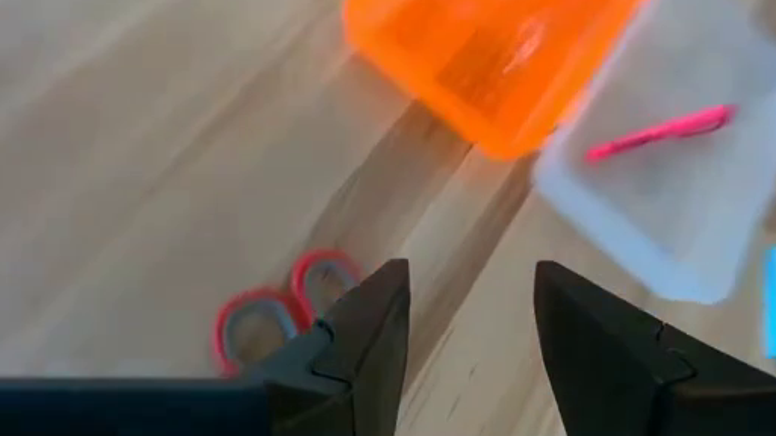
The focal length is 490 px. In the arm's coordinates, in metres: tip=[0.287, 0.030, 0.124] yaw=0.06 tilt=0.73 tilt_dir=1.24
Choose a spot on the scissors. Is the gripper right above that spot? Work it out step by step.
Scissors: at (292, 308)
Going straight down, the gripper lands at: (363, 327)
Error right in the picture ≈ -0.035 m
Error up in the picture ≈ 0.009 m
Picture right, in the arm's axes = (cos(yaw), sin(yaw)) = (cos(0.06), sin(0.06)) = (0.998, 0.060)
Picture up, in the arm's axes = (-sin(yaw), cos(yaw)) = (-0.060, 0.998)
Move = error right · picture right + error up · picture up = -0.035 · (0.998, 0.060) + 0.009 · (-0.060, 0.998) = (-0.035, 0.007) m
New position = tip + move = (0.287, 0.030) + (-0.035, 0.007) = (0.252, 0.037) m
Distance to move = √((-0.035)² + 0.007²) = 0.036 m
Lined up (within 0.02 m)? 0.036 ≥ 0.02, so no
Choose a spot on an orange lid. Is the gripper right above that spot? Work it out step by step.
Orange lid: at (490, 6)
Going straight down, the gripper lands at: (363, 327)
Error right in the picture ≈ 0.077 m
Error up in the picture ≈ 0.210 m
Picture right, in the arm's axes = (cos(yaw), sin(yaw)) = (cos(0.06), sin(0.06)) = (0.998, 0.060)
Picture up, in the arm's axes = (-sin(yaw), cos(yaw)) = (-0.060, 0.998)
Move = error right · picture right + error up · picture up = 0.077 · (0.998, 0.060) + 0.210 · (-0.060, 0.998) = (0.064, 0.214) m
New position = tip + move = (0.287, 0.030) + (0.064, 0.214) = (0.351, 0.244) m
Distance to move = √(0.064² + 0.214²) = 0.223 m
Lined up (within 0.02 m)? 0.223 ≥ 0.02, so no
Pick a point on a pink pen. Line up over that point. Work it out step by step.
Pink pen: at (707, 120)
Going straight down, the gripper lands at: (363, 327)
Error right in the picture ≈ 0.234 m
Error up in the picture ≈ 0.143 m
Picture right, in the arm's axes = (cos(yaw), sin(yaw)) = (cos(0.06), sin(0.06)) = (0.998, 0.060)
Picture up, in the arm's axes = (-sin(yaw), cos(yaw)) = (-0.060, 0.998)
Move = error right · picture right + error up · picture up = 0.234 · (0.998, 0.060) + 0.143 · (-0.060, 0.998) = (0.225, 0.157) m
New position = tip + move = (0.287, 0.030) + (0.225, 0.157) = (0.512, 0.187) m
Distance to move = √(0.225² + 0.157²) = 0.274 m
Already lined up (within 0.02 m)? 0.274 ≥ 0.02, so no
